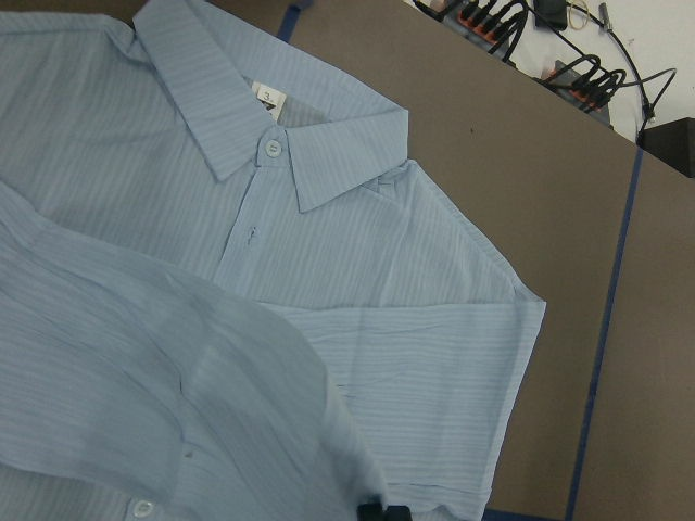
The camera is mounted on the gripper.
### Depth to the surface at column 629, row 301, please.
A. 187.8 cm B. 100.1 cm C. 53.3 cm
C

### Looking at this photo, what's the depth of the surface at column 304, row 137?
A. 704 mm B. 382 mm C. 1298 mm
B

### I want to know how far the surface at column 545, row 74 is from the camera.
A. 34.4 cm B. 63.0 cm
B

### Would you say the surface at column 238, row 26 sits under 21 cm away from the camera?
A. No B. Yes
A

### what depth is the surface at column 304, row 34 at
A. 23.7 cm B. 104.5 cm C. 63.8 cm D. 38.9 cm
D

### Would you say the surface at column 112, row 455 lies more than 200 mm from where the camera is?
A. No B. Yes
B

